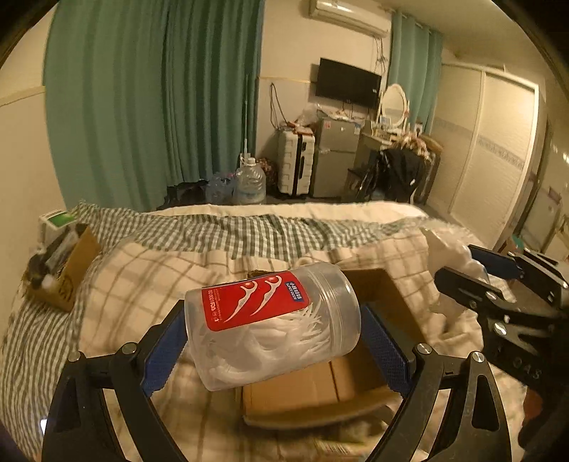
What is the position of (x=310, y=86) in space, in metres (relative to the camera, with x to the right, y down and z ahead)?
(0.347, -1.566, 1.762)

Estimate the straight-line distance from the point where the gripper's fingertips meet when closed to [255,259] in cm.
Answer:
28.8

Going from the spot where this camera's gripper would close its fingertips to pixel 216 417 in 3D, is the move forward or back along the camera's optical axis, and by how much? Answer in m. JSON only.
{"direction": "forward", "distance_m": 0.057}

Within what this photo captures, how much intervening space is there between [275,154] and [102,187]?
5.637 ft

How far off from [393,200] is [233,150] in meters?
1.624

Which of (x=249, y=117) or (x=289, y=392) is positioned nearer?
(x=289, y=392)

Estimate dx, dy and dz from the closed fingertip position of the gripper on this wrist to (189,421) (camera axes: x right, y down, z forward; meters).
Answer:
(-0.098, 0.166, 0.040)

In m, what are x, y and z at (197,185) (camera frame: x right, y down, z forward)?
(-0.824, -0.604, 2.134)

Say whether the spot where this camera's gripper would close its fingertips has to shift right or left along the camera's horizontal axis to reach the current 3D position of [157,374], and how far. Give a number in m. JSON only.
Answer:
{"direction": "left", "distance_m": 0.047}

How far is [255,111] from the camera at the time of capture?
187.9 centimetres

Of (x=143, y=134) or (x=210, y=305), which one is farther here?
(x=143, y=134)

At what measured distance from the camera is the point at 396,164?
48.27 inches

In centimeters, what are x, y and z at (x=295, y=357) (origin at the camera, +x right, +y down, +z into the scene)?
(0.9, 5.4, 9.4)

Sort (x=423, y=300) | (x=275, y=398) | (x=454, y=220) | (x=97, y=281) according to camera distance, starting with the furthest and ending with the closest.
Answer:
(x=454, y=220) > (x=423, y=300) > (x=97, y=281) > (x=275, y=398)

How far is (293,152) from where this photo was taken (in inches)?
70.03

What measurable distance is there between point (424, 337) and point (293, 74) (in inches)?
90.74

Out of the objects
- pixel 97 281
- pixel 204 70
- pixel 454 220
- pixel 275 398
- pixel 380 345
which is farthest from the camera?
pixel 454 220

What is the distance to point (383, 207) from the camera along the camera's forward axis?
0.797 m

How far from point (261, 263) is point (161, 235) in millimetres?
238

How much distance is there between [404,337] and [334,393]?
238mm

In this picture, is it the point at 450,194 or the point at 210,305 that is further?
the point at 450,194

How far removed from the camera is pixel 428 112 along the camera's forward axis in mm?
1911

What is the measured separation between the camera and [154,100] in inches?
55.05

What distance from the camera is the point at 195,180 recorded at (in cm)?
221.3

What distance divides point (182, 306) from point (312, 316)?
0.065m

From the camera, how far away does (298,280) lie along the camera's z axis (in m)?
0.111

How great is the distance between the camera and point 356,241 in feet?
1.574
